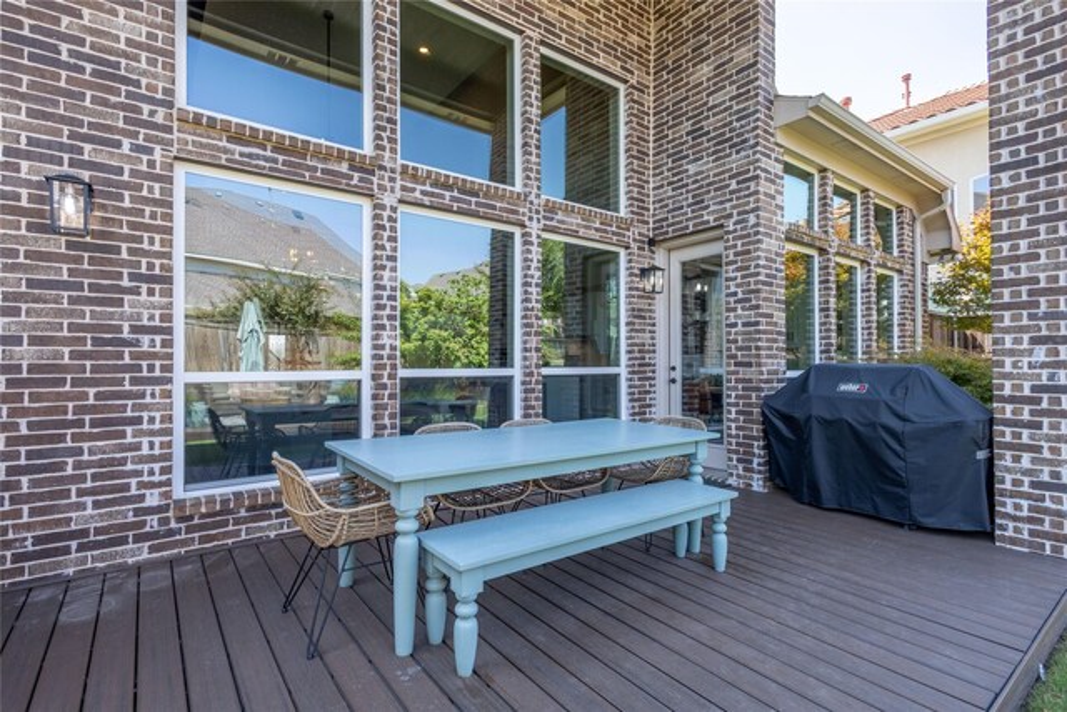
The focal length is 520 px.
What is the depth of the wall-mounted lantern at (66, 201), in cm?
289.1
